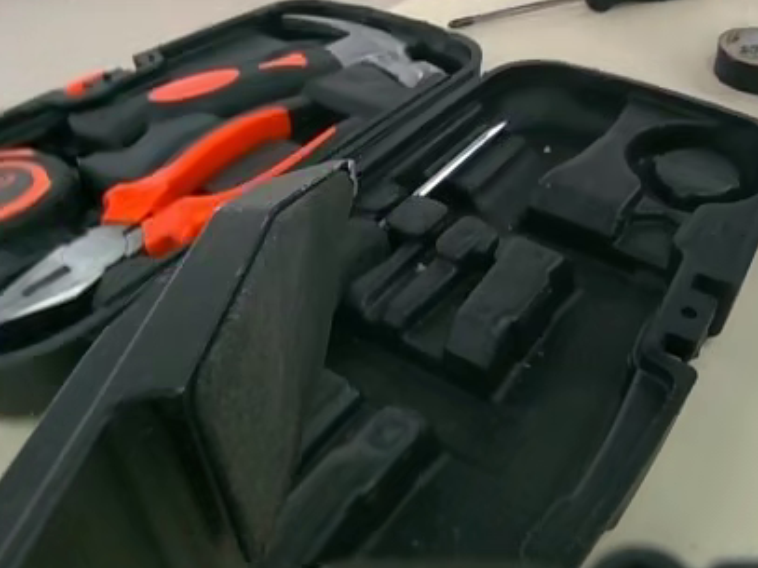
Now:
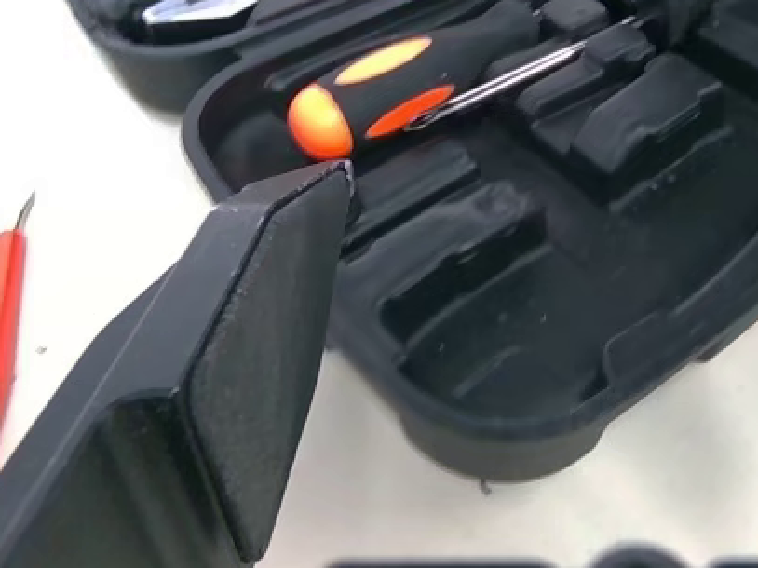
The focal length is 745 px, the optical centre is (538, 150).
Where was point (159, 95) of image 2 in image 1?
[11, 406]
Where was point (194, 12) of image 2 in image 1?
[33, 304]
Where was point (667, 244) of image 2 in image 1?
[552, 423]
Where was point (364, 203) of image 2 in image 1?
hidden
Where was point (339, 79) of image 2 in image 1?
hidden
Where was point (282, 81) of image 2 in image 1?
hidden
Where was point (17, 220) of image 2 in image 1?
out of view
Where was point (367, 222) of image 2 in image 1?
hidden
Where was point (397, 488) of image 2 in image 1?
out of view
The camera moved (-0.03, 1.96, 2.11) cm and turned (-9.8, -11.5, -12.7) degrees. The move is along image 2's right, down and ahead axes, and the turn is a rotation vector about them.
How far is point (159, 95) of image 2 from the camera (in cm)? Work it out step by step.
Same point in image 1: (11, 406)
Lens distortion: small
Corrected for the turn = (11, 406) rotated by (9.8, 11.5, 12.7) degrees = (197, 162)
Shift in y = 162 − 95 = 67 px
Pixels from centre = 162 − 150 = 12 px
Depth = (focal length × move down − pixels from centre × move ahead) / shift = (745 × 1.96 − 12 × 2.11) / 67 = (1460.2 − 25.32) / 67 = 1434.88 / 67 = 21.4 cm
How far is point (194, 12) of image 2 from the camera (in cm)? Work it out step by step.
Same point in image 1: (33, 304)
Lens distortion: small
Corrected for the turn = (33, 304) rotated by (9.8, 11.5, 12.7) degrees = (224, 80)
Shift in y = 80 − 12 = 68 px
Pixels from centre = 80 − 150 = -70 px
Depth = (focal length × move down − pixels from centre × move ahead) / shift = (745 × 1.96 − (-70) × 2.11) / 68 = (1460.2 − (-147.7)) / 68 = 1607.9 / 68 = 23.6 cm
